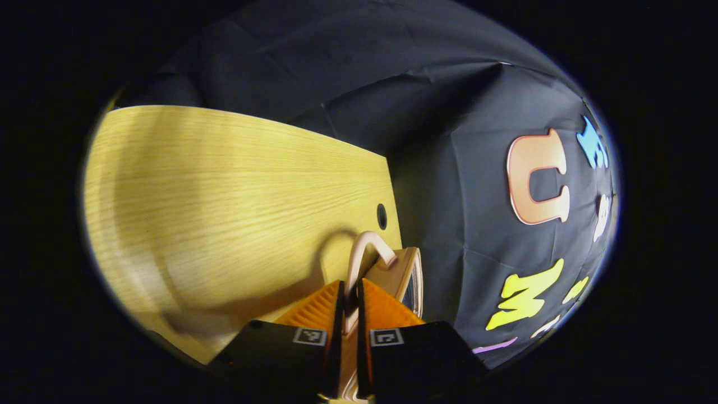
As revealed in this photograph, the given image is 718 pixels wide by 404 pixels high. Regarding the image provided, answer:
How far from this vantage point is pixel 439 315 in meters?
0.44

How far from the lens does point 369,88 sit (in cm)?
37.8

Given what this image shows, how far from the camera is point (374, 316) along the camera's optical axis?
8.4cm

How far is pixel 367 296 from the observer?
10.8 centimetres

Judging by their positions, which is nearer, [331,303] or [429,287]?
[331,303]

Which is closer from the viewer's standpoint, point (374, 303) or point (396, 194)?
point (374, 303)

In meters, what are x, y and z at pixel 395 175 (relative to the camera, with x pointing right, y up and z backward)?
(0.094, 0.081, -0.438)

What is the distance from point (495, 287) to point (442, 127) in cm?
52.9

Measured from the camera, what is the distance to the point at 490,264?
14.07 inches

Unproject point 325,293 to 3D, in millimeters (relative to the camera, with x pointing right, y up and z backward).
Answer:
(-24, -74, -112)

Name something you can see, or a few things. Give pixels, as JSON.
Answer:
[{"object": "suitcase", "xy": [400, 274]}]

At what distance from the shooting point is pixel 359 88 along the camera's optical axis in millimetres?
367

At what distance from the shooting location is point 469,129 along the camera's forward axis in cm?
32.4

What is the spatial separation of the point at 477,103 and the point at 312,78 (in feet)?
1.35

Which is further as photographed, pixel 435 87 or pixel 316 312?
pixel 435 87

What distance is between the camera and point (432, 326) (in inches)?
2.38

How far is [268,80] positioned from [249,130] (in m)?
0.40

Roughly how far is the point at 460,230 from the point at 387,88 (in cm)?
45.0
